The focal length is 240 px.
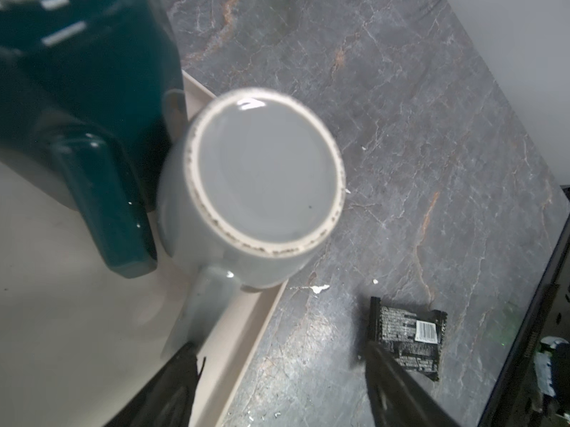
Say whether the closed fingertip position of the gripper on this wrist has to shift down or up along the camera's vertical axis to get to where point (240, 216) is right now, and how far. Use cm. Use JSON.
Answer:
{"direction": "up", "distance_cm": 5.2}

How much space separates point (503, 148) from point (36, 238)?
1.598 ft

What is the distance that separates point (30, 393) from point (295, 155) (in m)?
0.17

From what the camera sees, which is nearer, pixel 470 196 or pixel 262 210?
pixel 262 210

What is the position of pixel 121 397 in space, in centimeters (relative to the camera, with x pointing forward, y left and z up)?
(12.8, 8.9, -9.4)

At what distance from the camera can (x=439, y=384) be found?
209 mm

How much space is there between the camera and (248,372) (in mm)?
155

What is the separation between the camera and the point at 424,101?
0.934 ft

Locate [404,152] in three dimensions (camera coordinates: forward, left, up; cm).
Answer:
(25.4, -12.6, 6.0)

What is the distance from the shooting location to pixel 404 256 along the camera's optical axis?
224mm

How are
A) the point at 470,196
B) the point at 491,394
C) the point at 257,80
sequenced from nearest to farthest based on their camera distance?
the point at 257,80 < the point at 491,394 < the point at 470,196

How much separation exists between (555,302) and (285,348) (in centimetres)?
33.4

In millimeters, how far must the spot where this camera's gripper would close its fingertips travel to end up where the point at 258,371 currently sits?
81

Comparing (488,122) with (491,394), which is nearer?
(491,394)

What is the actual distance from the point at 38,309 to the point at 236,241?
13.4cm

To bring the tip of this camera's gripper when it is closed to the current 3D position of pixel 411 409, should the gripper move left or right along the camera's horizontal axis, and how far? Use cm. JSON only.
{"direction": "right", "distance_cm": 3.4}

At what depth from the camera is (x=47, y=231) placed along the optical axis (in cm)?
13.2

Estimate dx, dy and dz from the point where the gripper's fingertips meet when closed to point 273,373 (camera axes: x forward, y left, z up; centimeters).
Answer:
(6.8, 0.6, -4.9)

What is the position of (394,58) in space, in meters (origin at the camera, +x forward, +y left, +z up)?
(0.281, -0.127, 0.168)

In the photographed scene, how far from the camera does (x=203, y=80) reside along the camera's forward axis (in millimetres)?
187

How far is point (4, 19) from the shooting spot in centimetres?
4.9

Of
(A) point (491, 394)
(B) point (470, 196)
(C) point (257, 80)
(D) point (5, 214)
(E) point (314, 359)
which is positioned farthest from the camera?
(B) point (470, 196)

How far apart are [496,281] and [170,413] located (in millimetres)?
332

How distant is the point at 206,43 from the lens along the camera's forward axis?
19.5 centimetres

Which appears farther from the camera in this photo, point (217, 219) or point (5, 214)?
point (5, 214)

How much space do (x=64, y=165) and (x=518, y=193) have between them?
1.478 feet

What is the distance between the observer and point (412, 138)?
0.26m
